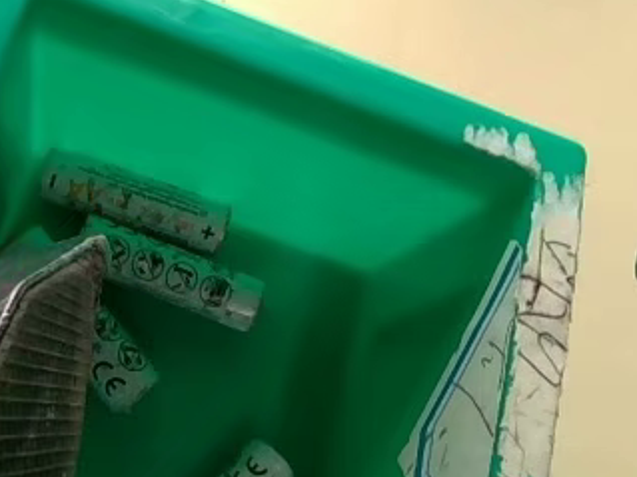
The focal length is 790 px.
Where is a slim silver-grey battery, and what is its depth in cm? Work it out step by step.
Position in the image: (144, 262)
Opposite edges: (160, 295), (179, 249)
Apparent size = √((179 − 160)² + (295 − 249)²) = 50 px
Actual size ≈ 1.2 cm
Distance = focal length × actual size / apparent size = 790 × 1.2 / 50 = 19.0 cm
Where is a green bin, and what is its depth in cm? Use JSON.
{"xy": [406, 216], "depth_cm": 17.8}
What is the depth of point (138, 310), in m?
0.199
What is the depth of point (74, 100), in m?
0.167
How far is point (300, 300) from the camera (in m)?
0.208
